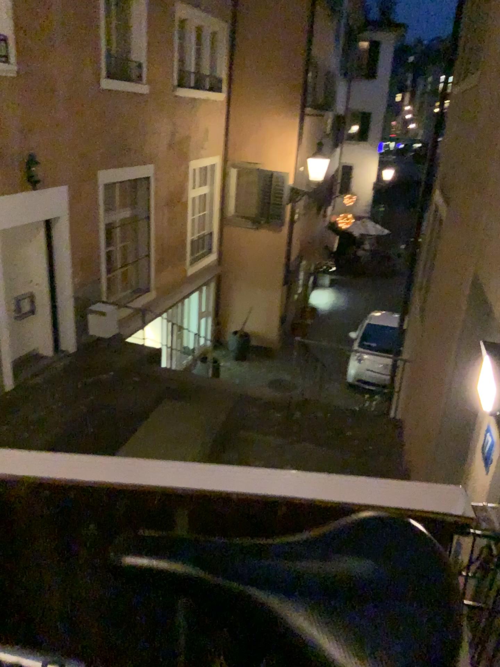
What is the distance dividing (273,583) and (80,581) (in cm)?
55

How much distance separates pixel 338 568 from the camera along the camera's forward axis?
42 centimetres

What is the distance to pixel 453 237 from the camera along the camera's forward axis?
13.1 feet

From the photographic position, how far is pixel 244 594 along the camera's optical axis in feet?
1.40

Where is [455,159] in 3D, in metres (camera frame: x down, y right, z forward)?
(-1.27, 1.57, 4.20)

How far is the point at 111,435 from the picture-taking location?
4551mm

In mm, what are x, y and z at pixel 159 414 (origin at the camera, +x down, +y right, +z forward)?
(787, -805, 4949)

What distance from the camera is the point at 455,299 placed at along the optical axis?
3.69 meters

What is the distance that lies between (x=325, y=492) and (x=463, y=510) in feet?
0.59

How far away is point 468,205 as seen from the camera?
3.69 meters

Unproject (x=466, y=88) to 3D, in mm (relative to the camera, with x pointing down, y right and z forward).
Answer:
(-1799, 1645, 4195)

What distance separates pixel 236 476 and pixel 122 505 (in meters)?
0.15

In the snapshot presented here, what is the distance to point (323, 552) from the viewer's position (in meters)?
0.45

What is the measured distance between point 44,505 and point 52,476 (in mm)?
96

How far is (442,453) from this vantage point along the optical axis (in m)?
3.92

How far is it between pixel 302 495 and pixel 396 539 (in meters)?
0.28

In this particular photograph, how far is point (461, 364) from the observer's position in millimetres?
3643
